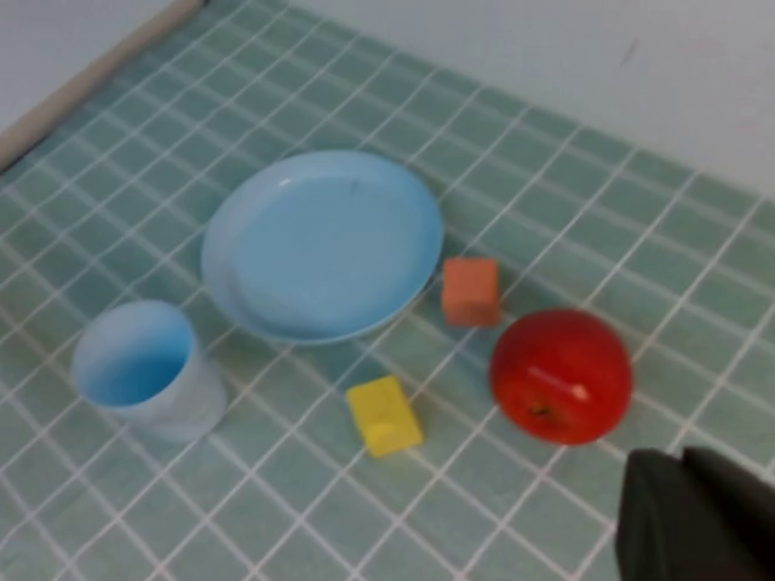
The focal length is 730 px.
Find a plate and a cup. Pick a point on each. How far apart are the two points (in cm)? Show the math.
Plate: at (321, 241), depth ≈ 56.7 cm
Cup: at (147, 370), depth ≈ 48.8 cm
Offset across the image ≈ 14.3 cm
Depth offset = 56.7 - 48.8 = 7.9 cm
Total distance = √(offset across the image² + depth offset²) = √(14.3² + 7.9²) = 16.3 cm
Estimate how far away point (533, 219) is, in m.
0.552
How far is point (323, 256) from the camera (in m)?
0.558
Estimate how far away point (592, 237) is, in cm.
53.5
